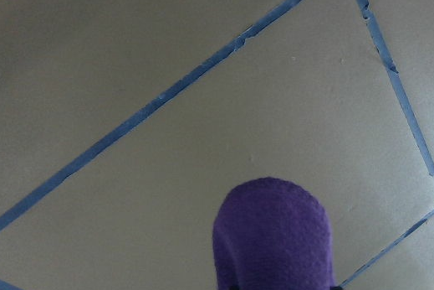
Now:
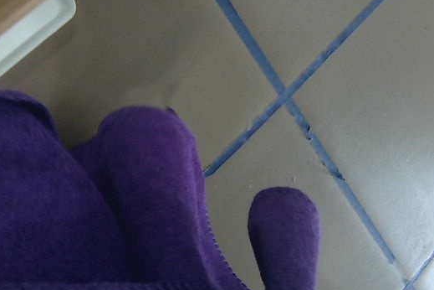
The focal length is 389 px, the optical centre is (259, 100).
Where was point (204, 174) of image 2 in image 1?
[245, 34]
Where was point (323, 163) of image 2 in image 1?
[377, 50]
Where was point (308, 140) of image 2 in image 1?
[365, 19]
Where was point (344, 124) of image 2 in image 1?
[408, 8]
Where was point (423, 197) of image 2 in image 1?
out of view
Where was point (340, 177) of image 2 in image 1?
[393, 69]
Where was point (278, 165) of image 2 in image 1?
[327, 41]
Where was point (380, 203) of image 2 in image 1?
[431, 108]
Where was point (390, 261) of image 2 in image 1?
[431, 173]
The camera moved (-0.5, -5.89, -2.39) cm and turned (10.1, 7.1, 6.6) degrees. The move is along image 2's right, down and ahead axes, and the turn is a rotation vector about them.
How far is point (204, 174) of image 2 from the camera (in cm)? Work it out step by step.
Same point in image 1: (245, 34)
Lens distortion: small
With the camera's turn undone = (245, 34) rotated by (-10.1, -7.1, -6.6) degrees = (193, 108)
Parallax in y = 108 - 174 = -66 px
Pixels from centre = 108 - 100 = 8 px
Depth = (focal length * move down - pixels from centre * move ahead) / parallax = (389 * (-5.89) - 8 * (-2.39)) / (-66) = (-2291.21 - (-19.12)) / (-66) = -2272.09 / (-66) = 34.4 cm
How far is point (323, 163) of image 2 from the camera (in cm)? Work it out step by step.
Same point in image 1: (377, 50)
Lens distortion: small
With the camera's turn undone = (377, 50) rotated by (-10.1, -7.1, -6.6) degrees = (323, 109)
Parallax in y = 109 - 163 = -54 px
Pixels from centre = 109 - 100 = 9 px
Depth = (focal length * move down - pixels from centre * move ahead) / parallax = (389 * (-5.89) - 9 * (-2.39)) / (-54) = (-2291.21 - (-21.51)) / (-54) = -2269.7 / (-54) = 42.0 cm
